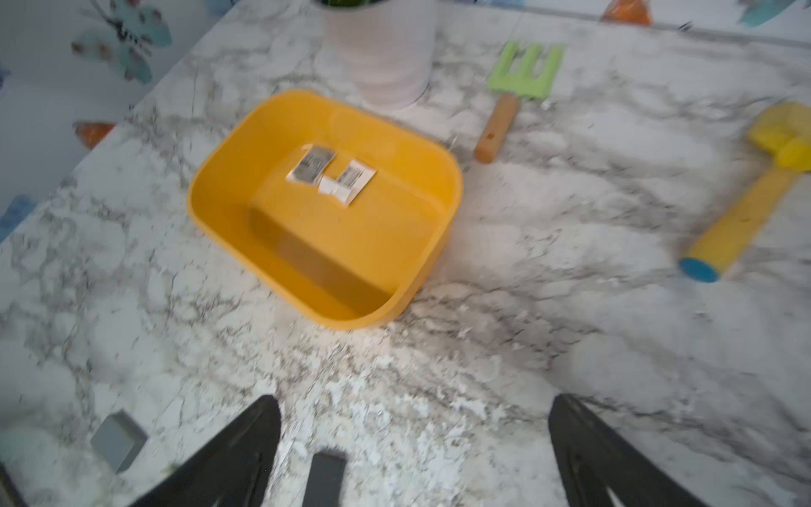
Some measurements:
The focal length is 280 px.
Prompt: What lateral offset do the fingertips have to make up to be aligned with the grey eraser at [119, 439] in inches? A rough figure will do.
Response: Maybe 10 inches to the left.

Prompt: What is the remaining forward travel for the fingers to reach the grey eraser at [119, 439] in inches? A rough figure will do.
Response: The grey eraser at [119, 439]: 4 inches.

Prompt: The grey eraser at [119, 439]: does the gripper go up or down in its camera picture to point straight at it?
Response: The answer is down.

